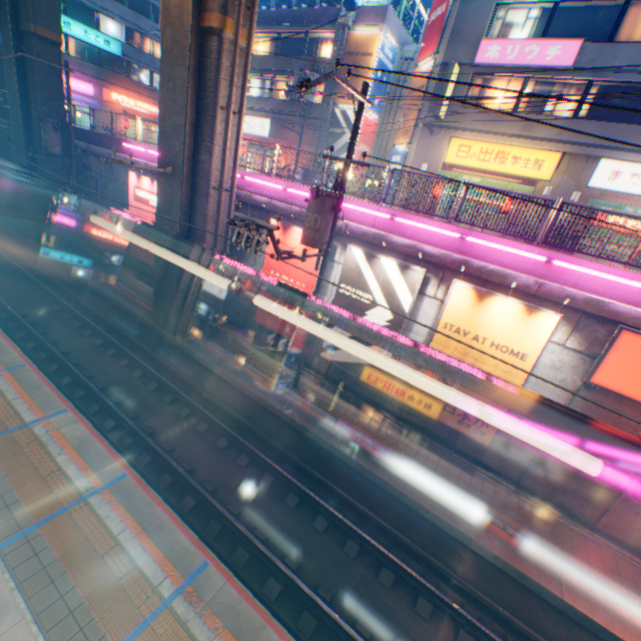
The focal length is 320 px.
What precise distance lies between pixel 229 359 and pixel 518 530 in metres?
11.0

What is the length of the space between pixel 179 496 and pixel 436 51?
24.5 meters

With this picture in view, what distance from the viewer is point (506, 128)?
1698cm

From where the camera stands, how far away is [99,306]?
1653 centimetres

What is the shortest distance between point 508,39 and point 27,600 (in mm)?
25896

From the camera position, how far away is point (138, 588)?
580 centimetres

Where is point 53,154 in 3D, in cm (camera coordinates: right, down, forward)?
(-1524, -946, 1830)

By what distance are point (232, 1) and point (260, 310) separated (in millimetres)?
9956

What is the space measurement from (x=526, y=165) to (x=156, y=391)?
68.5 ft

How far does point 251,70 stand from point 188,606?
34.8 m

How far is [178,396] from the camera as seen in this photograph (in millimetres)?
12117

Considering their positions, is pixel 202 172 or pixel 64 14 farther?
pixel 64 14

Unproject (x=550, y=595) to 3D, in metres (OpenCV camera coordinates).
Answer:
(5.39, 6.45, 7.52)

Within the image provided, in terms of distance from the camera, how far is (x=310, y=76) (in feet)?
70.3

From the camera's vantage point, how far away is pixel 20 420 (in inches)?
331

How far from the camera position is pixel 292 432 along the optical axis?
11.0 metres

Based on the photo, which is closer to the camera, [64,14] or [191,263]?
[191,263]

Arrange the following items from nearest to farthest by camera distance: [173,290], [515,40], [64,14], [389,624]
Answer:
[389,624] < [173,290] < [515,40] < [64,14]

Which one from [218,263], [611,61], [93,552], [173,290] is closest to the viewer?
[218,263]

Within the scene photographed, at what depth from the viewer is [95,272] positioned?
18.0 meters

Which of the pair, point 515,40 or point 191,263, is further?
point 515,40

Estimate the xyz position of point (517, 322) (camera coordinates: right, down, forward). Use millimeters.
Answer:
(5234, 40, 8523)

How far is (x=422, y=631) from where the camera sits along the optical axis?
7230 millimetres
